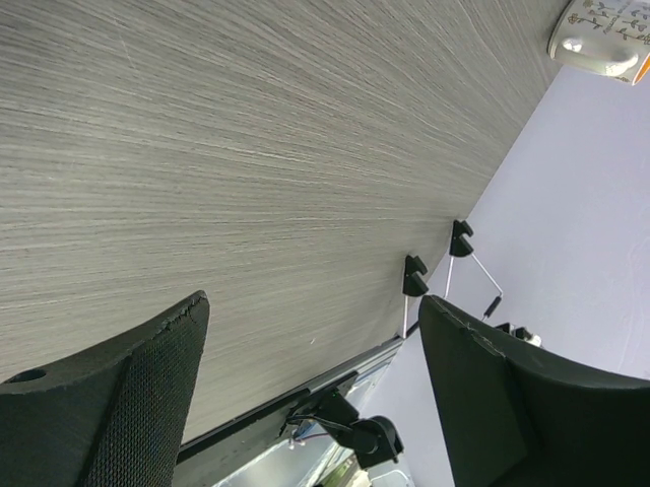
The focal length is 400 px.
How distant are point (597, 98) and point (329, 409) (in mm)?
730

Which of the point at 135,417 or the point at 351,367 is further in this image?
the point at 351,367

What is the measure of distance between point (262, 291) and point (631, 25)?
1.787 ft

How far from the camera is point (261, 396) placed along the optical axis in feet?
1.676

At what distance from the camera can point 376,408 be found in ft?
3.304

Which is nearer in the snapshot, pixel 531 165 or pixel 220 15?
pixel 220 15

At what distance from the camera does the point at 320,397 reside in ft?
2.221

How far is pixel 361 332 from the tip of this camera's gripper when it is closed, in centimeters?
53.8

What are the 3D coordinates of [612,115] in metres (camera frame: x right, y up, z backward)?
(0.511, 0.233, -0.702)

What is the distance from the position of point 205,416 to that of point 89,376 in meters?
0.402

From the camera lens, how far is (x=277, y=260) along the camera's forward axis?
36.2cm

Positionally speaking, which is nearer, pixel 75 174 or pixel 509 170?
pixel 75 174

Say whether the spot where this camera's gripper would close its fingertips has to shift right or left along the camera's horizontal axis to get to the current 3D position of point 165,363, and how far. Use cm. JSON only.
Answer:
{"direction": "left", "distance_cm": 3.9}

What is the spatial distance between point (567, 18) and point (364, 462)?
0.699 metres

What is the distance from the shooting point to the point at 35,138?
6.68 inches

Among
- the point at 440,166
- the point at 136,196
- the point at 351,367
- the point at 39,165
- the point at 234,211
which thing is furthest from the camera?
the point at 351,367

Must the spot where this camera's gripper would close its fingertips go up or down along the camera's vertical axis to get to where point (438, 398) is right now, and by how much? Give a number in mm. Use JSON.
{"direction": "down", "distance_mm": 30}

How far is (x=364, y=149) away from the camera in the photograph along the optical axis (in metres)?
0.364

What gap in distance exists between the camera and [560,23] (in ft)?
1.719

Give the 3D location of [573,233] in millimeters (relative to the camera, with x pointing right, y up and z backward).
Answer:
(466, 23, -745)

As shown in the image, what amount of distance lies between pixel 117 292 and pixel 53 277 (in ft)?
0.139

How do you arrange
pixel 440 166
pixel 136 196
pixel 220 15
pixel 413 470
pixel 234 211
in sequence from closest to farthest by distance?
pixel 220 15 < pixel 136 196 < pixel 234 211 < pixel 440 166 < pixel 413 470

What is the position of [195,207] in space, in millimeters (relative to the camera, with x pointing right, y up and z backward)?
(-84, 25, -257)

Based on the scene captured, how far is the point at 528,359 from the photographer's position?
82 mm

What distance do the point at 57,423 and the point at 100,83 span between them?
6.46 inches

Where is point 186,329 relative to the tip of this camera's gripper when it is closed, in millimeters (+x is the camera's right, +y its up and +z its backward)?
(-39, -7, 30)

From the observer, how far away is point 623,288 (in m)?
0.707
